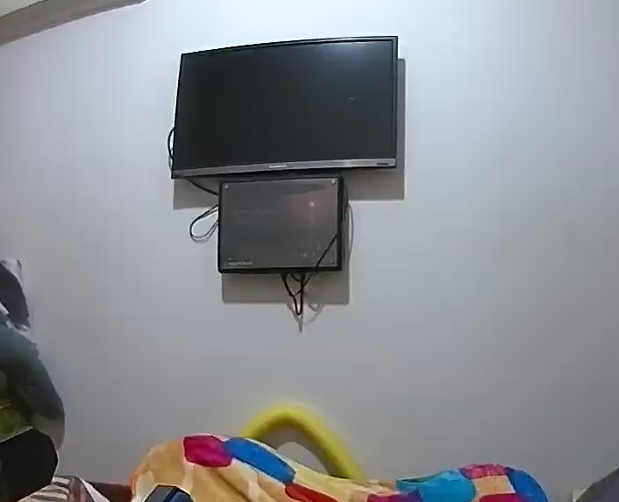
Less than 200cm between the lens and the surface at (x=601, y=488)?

yes

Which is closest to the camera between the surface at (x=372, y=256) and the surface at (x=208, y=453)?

The surface at (x=208, y=453).

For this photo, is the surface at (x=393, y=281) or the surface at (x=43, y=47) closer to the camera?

It looks like the surface at (x=393, y=281) is nearer.

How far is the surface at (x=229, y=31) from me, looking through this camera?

Roughly 182cm from the viewpoint.

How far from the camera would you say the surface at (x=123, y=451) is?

Close to 180cm.

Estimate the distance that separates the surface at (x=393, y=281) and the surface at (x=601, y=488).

About 93cm apart.

